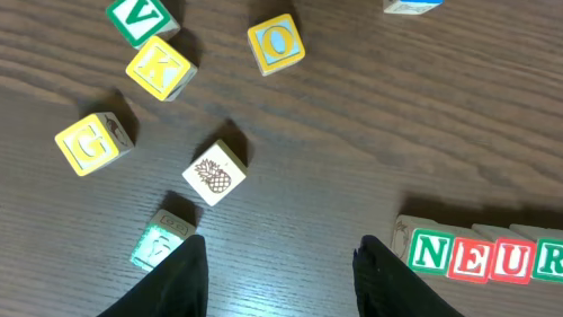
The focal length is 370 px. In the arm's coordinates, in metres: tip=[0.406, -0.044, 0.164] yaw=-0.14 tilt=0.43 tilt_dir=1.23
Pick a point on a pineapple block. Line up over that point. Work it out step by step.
Pineapple block: at (214, 173)
Where the gripper would land: (255, 166)
Gap right in the picture ≈ -0.026 m
Gap up in the picture ≈ 0.000 m
Picture right, in the arm's axes = (cos(yaw), sin(yaw)) = (cos(-0.14), sin(-0.14)) = (0.990, -0.140)
Picture up, in the arm's axes = (-sin(yaw), cos(yaw)) = (0.140, 0.990)
Move = gap right × picture right + gap up × picture up = -0.026 × (0.990, -0.140) + 0.000 × (0.140, 0.990) = (-0.026, 0.004) m
Goal = tip + move = (0.406, -0.044) + (-0.026, 0.004) = (0.380, -0.040) m
Distance to move = √((-0.026)² + 0.004²) = 0.026 m
Lined up before the move (within 0.02 m)? 0.026 ≥ 0.02, so no
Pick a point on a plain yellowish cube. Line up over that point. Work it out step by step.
Plain yellowish cube: at (159, 69)
Where the gripper would land: (255, 166)
Gap right in the picture ≈ -0.061 m
Gap up in the picture ≈ 0.065 m
Picture right, in the arm's axes = (cos(yaw), sin(yaw)) = (cos(-0.14), sin(-0.14)) = (0.990, -0.140)
Picture up, in the arm's axes = (-sin(yaw), cos(yaw)) = (0.140, 0.990)
Move = gap right × picture right + gap up × picture up = -0.061 × (0.990, -0.140) + 0.065 × (0.140, 0.990) = (-0.051, 0.073) m
Goal = tip + move = (0.406, -0.044) + (-0.051, 0.073) = (0.355, 0.029) m
Distance to move = √((-0.051)² + 0.073²) = 0.089 m
Lined up before the move (within 0.02 m)? 0.089 ≥ 0.02, so no
